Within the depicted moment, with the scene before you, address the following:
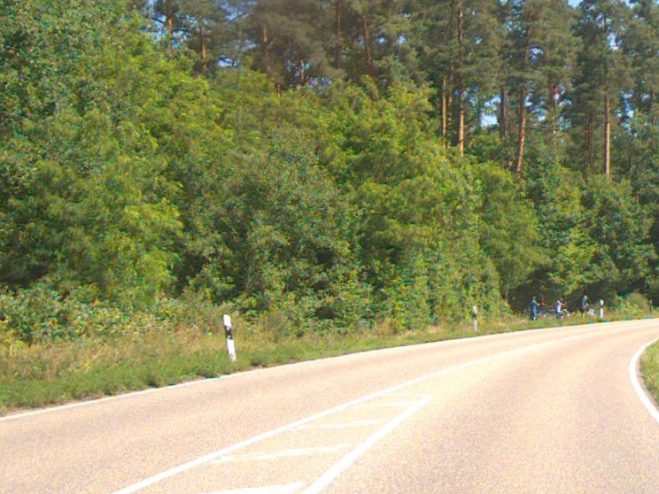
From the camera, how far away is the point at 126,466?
13009mm

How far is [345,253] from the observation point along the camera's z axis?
170 feet

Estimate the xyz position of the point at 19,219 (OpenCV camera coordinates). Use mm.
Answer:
(-8680, -732, 42173)

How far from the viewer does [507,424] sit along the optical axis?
1721cm

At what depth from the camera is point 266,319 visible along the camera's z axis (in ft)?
153

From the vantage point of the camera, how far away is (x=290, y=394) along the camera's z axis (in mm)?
22243

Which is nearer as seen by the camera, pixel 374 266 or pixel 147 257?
pixel 147 257

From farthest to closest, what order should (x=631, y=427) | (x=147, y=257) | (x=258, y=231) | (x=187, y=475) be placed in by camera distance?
(x=258, y=231), (x=147, y=257), (x=631, y=427), (x=187, y=475)

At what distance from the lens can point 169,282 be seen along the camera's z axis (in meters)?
43.0

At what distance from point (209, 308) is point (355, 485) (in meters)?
33.5

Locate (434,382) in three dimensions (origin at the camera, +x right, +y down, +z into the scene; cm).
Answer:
(183, 227, 2497)

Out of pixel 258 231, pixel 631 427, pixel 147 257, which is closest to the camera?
pixel 631 427

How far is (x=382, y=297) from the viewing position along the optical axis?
55.6 metres

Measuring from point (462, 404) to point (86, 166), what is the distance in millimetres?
21152

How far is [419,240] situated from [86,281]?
20.0 meters

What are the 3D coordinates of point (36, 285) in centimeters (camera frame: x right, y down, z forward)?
(-777, 100, 3997)

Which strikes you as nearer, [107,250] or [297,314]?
[107,250]

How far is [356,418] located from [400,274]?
39.9m

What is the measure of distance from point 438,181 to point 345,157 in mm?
3639

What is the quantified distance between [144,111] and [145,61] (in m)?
1.54

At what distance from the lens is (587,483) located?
11.7 metres

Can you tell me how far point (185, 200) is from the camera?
48.0 meters

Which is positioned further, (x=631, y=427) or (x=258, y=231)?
(x=258, y=231)
